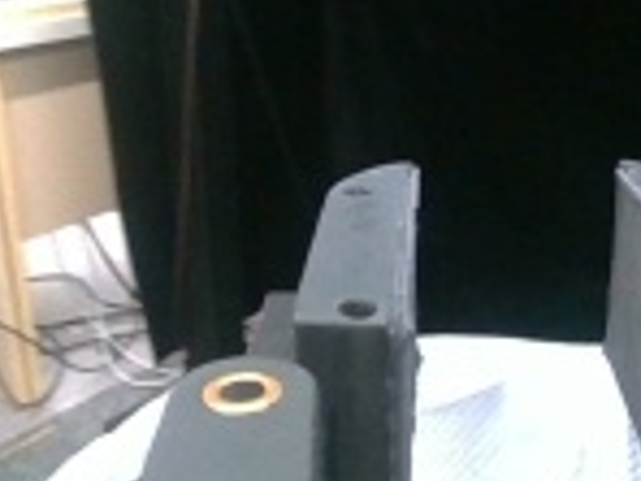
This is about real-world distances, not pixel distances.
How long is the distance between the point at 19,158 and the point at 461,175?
2.570 ft

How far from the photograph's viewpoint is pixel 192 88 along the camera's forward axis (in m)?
1.487

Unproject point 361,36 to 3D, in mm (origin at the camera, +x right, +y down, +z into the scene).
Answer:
(68, -321, 1470)

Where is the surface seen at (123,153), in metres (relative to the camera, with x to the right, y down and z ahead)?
(-0.309, -0.140, 1.537)

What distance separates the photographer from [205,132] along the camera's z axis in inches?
60.19

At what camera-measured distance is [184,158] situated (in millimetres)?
1547

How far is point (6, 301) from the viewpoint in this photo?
1.750 meters

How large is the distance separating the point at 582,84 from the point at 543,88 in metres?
0.063

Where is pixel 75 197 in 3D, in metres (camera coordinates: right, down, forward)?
(-0.445, -0.083, 1.794)

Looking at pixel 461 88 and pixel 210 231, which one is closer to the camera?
pixel 461 88

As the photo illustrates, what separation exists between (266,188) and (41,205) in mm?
429

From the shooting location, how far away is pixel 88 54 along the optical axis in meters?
1.728

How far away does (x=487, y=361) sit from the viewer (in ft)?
0.932

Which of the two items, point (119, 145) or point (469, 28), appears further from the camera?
point (119, 145)

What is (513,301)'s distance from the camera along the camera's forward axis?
1408mm

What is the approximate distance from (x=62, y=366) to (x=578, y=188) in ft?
3.819

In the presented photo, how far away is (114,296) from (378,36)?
105.1 cm

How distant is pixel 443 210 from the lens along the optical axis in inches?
57.36

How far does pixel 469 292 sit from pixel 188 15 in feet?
1.991

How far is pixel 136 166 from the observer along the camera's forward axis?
1555mm
